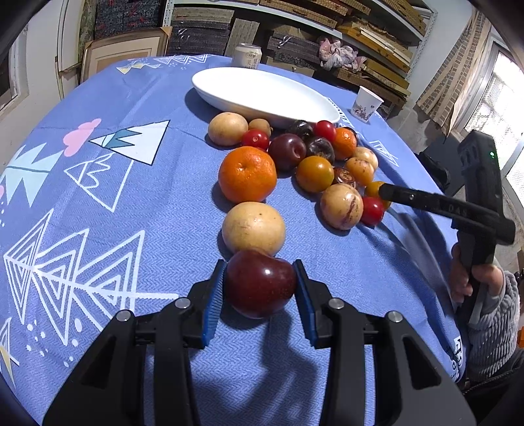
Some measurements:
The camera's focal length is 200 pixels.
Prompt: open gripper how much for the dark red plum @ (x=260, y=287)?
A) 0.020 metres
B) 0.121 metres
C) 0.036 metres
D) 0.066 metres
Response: C

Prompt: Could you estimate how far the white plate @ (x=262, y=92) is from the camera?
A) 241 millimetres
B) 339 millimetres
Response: B

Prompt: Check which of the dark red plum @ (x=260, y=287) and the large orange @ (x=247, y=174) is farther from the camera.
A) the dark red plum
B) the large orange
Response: B

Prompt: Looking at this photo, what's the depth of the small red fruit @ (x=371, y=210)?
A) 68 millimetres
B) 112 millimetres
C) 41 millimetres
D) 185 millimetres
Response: D

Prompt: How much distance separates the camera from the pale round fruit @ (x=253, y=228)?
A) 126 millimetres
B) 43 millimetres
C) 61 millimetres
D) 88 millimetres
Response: A

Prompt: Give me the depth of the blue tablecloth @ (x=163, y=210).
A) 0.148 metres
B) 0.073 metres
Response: A

